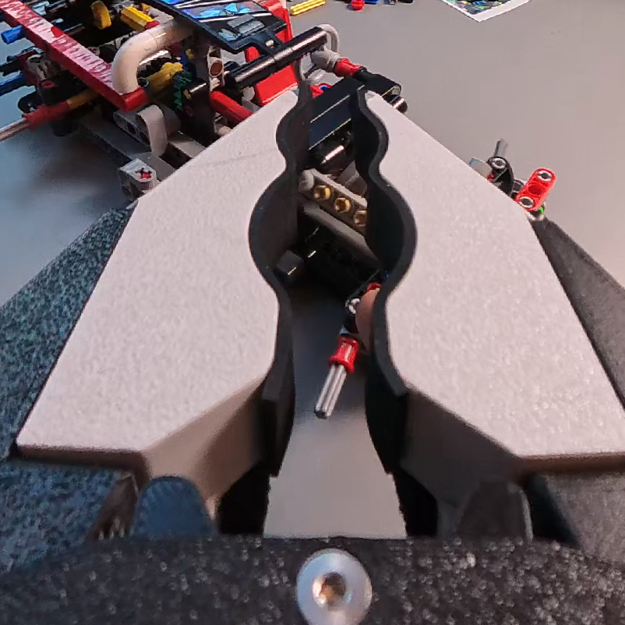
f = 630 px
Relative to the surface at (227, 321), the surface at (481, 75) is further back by 20.8 cm.
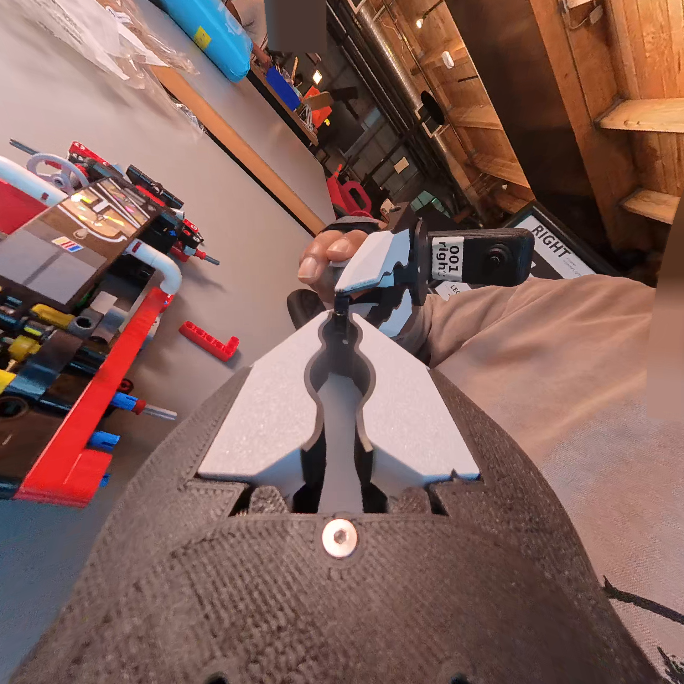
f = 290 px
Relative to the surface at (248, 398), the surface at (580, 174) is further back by 349.9 cm.
